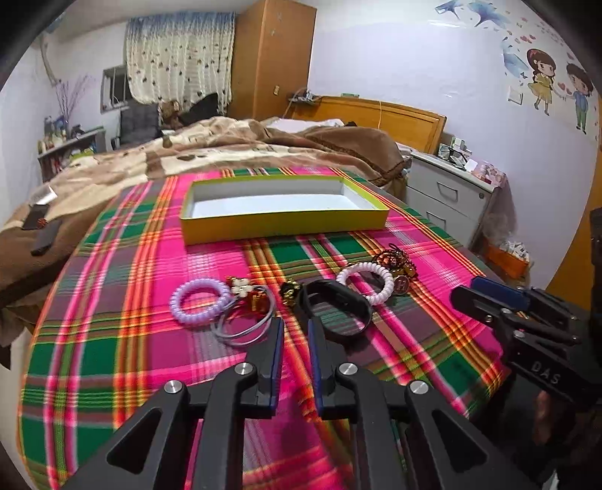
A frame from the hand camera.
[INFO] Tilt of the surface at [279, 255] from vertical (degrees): 90
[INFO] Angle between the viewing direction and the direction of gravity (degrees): 58
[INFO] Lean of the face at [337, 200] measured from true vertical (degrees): 89
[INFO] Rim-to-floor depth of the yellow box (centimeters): 3.1
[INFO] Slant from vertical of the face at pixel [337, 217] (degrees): 2
